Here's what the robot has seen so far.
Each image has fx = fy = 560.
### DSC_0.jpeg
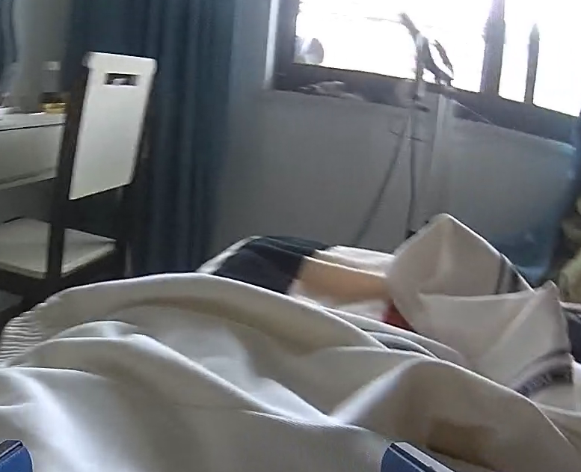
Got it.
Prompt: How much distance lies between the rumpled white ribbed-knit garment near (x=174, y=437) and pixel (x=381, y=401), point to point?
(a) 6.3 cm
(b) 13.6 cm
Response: (b) 13.6 cm

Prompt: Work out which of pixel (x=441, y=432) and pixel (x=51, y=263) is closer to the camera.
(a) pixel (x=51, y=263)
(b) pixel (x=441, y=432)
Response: (b) pixel (x=441, y=432)

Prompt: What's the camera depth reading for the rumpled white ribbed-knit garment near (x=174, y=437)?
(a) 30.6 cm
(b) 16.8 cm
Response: (a) 30.6 cm

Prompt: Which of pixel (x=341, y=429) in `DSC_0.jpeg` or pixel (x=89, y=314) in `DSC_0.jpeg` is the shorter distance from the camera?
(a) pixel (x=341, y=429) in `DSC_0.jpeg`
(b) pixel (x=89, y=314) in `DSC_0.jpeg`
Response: (a) pixel (x=341, y=429) in `DSC_0.jpeg`

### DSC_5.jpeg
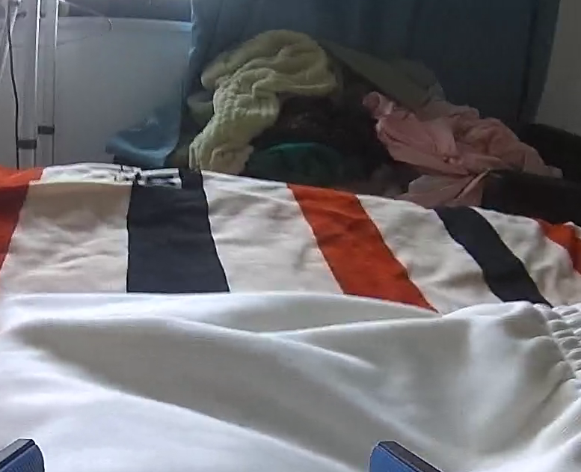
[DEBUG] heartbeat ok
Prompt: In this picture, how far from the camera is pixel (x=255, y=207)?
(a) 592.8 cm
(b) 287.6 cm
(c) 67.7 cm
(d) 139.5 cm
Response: (c) 67.7 cm

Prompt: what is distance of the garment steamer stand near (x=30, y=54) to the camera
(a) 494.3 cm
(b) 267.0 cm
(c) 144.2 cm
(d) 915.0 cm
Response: (c) 144.2 cm

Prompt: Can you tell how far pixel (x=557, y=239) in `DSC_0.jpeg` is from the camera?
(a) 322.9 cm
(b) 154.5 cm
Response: (b) 154.5 cm

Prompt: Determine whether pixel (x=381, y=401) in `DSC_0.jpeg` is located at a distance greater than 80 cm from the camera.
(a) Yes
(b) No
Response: (b) No

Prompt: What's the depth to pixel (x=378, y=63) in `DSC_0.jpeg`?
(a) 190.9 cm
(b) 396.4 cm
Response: (a) 190.9 cm

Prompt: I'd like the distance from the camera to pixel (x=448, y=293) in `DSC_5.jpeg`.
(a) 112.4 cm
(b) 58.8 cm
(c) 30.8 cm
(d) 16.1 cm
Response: (b) 58.8 cm

